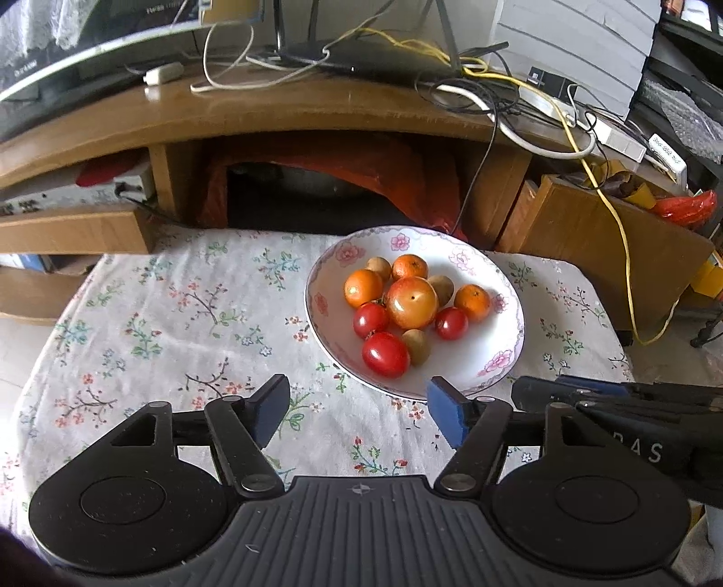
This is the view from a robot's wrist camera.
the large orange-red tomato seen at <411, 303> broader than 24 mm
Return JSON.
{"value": true}
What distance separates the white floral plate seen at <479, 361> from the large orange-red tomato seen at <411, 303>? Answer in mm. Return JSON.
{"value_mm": 75}
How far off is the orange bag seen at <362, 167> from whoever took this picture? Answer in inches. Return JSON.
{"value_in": 14.7}
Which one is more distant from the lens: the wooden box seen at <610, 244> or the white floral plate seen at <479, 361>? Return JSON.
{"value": "wooden box"}
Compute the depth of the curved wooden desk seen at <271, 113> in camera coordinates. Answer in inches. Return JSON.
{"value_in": 10.0}
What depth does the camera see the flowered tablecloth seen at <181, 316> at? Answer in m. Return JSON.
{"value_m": 0.270}
